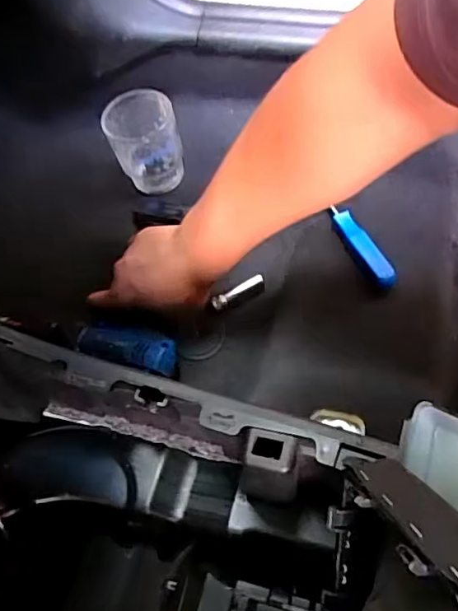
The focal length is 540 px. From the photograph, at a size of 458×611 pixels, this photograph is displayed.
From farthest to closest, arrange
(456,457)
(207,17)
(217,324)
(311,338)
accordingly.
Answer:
(207,17)
(217,324)
(311,338)
(456,457)

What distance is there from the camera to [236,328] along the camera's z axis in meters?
0.592

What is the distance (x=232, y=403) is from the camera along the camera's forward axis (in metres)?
0.301

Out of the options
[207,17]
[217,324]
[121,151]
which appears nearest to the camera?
[217,324]

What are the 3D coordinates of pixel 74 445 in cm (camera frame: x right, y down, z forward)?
(-11.0, 10.0, 38.7)

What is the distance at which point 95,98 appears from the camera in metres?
0.814

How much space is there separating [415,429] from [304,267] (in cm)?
32.0

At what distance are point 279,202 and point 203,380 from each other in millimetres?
237

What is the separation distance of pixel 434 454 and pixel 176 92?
0.693 metres

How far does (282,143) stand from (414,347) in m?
0.256

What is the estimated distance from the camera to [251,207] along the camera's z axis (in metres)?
0.432

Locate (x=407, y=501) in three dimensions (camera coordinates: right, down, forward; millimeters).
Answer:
(72, 79, 214)

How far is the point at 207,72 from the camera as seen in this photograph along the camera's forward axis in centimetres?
78.7

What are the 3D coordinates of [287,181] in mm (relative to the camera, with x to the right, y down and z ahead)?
(44, -93, 405)

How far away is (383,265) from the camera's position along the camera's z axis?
543 mm

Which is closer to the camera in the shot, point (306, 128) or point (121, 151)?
point (306, 128)

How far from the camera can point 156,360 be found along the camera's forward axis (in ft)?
1.776

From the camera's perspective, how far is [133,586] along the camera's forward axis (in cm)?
36.9

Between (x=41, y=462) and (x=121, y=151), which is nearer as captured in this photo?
(x=41, y=462)

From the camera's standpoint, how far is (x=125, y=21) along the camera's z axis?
0.753m

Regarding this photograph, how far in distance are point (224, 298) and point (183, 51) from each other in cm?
40.2

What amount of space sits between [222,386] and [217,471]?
210mm

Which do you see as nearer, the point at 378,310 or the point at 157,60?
the point at 378,310
